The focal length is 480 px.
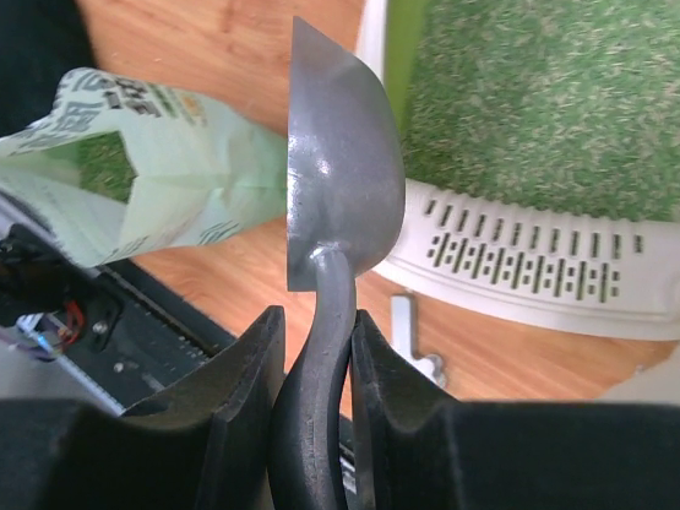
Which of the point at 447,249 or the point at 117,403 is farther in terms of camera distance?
the point at 117,403

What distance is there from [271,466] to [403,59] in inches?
14.78

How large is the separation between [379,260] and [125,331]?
1.556 feet

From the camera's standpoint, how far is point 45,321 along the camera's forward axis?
0.59 m

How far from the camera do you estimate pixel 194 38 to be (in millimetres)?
506

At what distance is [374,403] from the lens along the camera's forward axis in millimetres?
77

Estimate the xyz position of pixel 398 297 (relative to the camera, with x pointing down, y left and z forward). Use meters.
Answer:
(0.038, -0.053, 0.429)

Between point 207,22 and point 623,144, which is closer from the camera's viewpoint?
point 623,144

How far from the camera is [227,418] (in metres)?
0.07

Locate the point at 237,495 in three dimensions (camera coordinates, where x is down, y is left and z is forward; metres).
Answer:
(0.040, 0.017, 0.078)

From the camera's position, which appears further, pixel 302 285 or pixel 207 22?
pixel 207 22

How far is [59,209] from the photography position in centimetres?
30.3

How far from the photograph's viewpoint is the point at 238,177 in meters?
0.35

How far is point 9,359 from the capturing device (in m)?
0.62

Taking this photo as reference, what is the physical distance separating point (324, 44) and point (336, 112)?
0.104 feet

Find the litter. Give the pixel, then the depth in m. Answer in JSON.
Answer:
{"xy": [562, 90], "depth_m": 0.376}

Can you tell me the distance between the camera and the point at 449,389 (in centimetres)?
42.4

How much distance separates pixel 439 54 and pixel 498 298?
0.22 metres

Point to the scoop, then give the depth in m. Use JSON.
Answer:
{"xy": [336, 175], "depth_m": 0.142}
